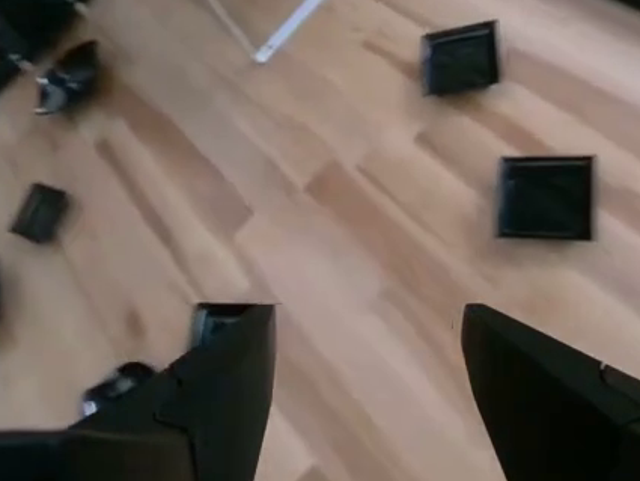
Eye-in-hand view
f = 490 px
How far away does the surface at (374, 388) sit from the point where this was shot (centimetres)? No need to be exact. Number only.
35
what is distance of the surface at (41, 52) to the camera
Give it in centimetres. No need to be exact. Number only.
66
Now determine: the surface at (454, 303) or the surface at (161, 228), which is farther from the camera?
surface at (161, 228)
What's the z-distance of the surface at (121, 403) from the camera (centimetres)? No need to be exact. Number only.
6
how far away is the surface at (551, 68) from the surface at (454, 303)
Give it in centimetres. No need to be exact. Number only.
20
